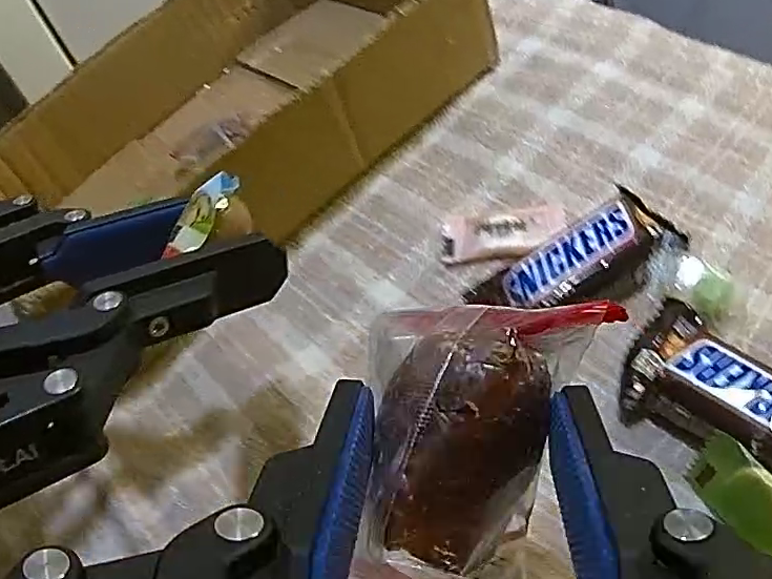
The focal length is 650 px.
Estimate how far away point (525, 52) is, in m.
0.329
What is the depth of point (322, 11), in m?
0.399
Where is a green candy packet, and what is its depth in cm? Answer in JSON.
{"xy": [726, 477], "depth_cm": 16.8}
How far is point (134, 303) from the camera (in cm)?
13.3
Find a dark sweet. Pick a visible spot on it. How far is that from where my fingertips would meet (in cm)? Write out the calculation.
Where the fingertips would meet: pixel (458, 417), depth ≈ 12.9 cm
Dark sweet: pixel (463, 411), depth ≈ 10.8 cm
Ahead = object depth − fingertip depth = 10.8 − 12.9 = -2.1 cm
Right of the fingertips ≈ 0.1 cm
Down from the fingertips ≈ -0.7 cm
Total distance = √(ahead² + right² + down²) = √((-2.1)² + 0.1² + (-0.7)²) = 2.2 cm
